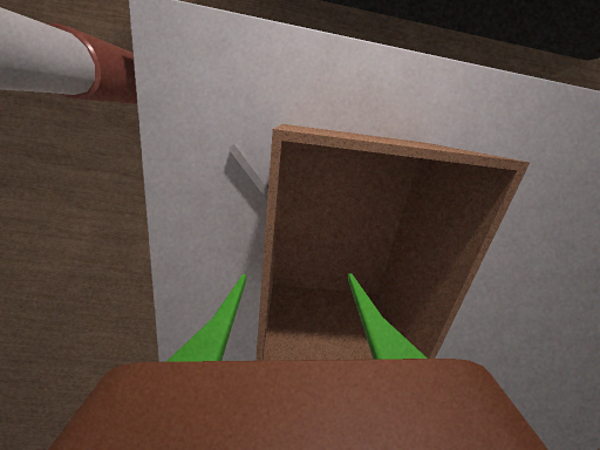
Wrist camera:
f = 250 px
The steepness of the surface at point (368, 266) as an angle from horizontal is 0 degrees.
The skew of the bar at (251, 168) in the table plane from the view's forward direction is 31 degrees.
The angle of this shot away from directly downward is 24 degrees.
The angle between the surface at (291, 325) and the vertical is 0 degrees.
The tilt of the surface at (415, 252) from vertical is 0 degrees.
